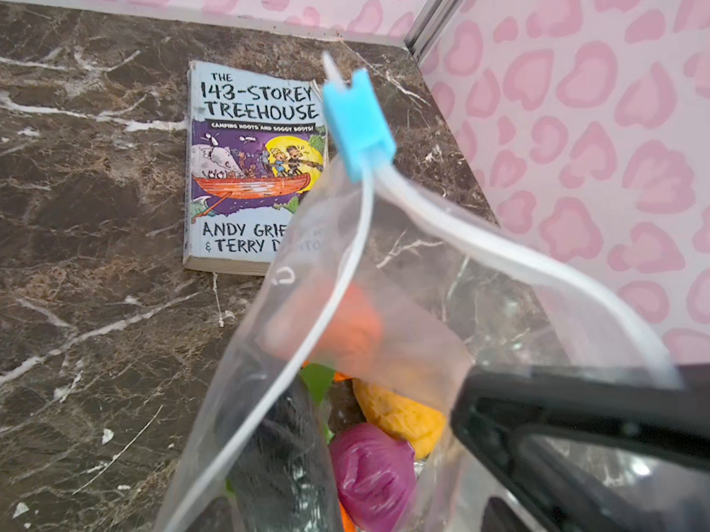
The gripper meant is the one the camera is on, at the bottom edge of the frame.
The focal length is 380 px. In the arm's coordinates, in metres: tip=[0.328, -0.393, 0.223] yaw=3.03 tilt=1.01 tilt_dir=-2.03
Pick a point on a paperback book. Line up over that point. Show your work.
Paperback book: at (249, 155)
Spot straight below the gripper: (202, 508)
Offset right in the image ~ -0.009 m, after correcting for the viewing angle (in raw pixels, the point is right of the landing spot)
Offset up in the image ~ 0.271 m
Image right, in the arm's axes = (cos(yaw), sin(yaw)) = (cos(3.03), sin(3.03)) = (-0.994, 0.111)
Image up, in the arm's axes = (-sin(yaw), cos(yaw)) = (-0.111, -0.994)
Move = offset right * image right + offset up * image up = -0.009 * (-0.994, 0.111) + 0.271 * (-0.111, -0.994) = (-0.021, -0.270) m
Target = tip + move = (0.328, -0.393) + (-0.021, -0.270) = (0.307, -0.663) m
Length of the move = sqrt((-0.021)**2 + (-0.270)**2) = 0.271 m
Lined up already (within 0.02 m)? 0.271 >= 0.02, so no
